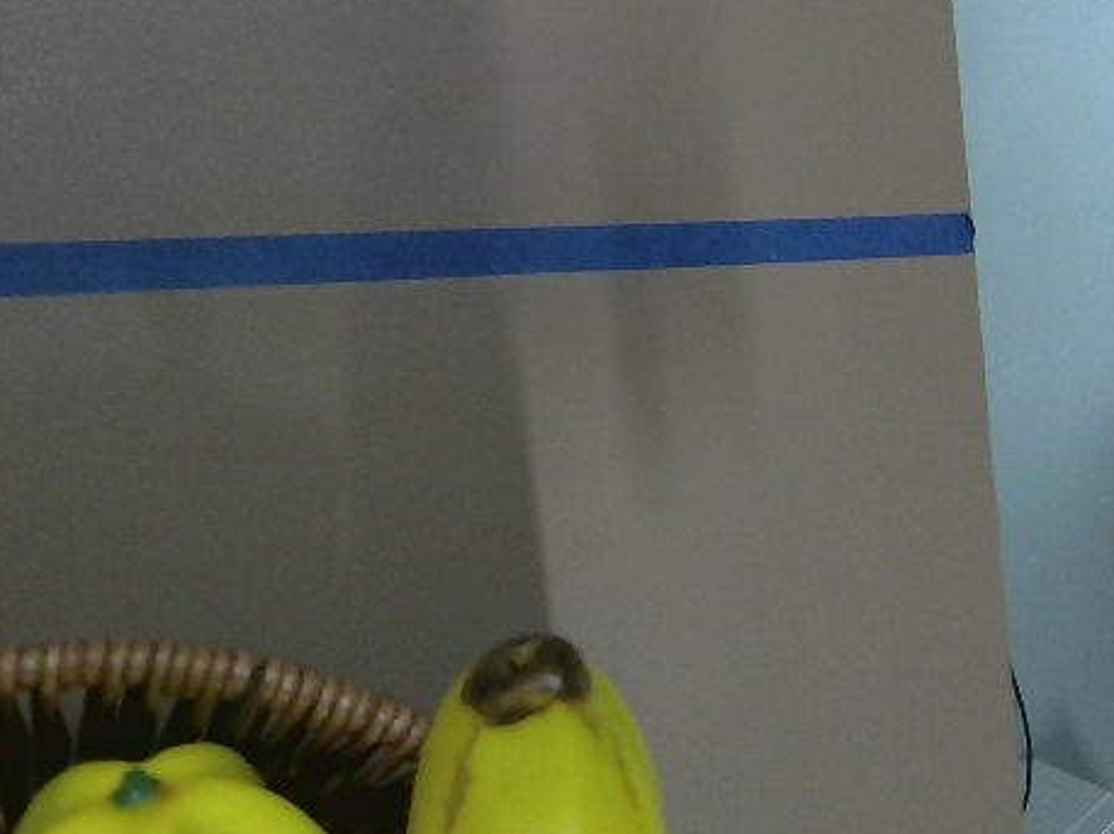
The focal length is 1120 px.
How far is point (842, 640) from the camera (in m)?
0.254
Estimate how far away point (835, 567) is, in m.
0.256
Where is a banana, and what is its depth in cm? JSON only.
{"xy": [536, 752], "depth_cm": 13.2}
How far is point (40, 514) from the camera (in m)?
0.211
